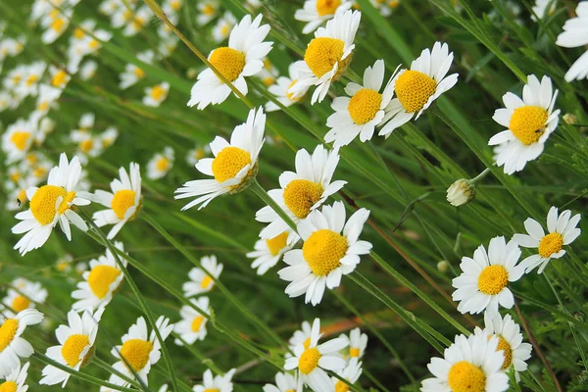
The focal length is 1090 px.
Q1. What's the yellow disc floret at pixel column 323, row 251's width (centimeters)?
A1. 1.4

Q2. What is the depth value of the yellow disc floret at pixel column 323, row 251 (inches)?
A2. 13.2

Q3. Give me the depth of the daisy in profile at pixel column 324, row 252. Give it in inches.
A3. 13.2

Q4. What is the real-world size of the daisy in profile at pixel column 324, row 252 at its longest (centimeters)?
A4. 3.5

